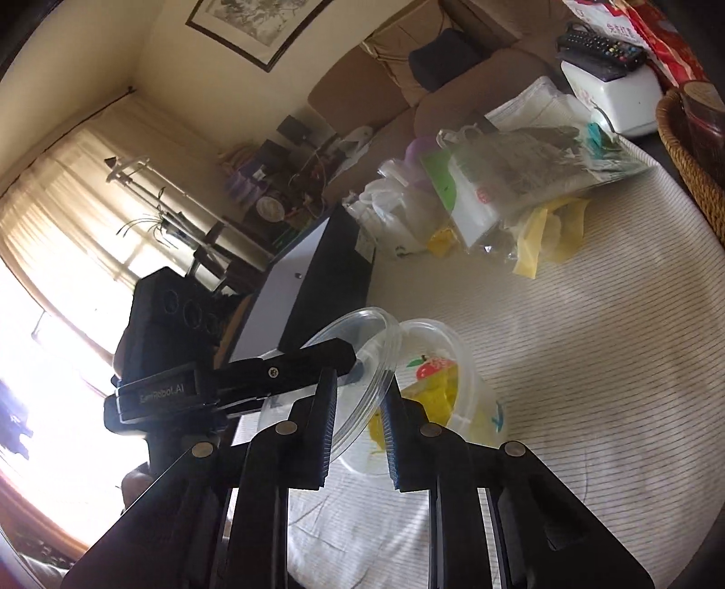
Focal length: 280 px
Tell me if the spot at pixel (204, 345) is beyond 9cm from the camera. yes
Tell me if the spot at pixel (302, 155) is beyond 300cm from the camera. no
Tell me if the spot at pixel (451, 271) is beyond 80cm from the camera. no
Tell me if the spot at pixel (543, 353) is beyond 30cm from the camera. no
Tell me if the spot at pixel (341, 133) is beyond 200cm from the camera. no
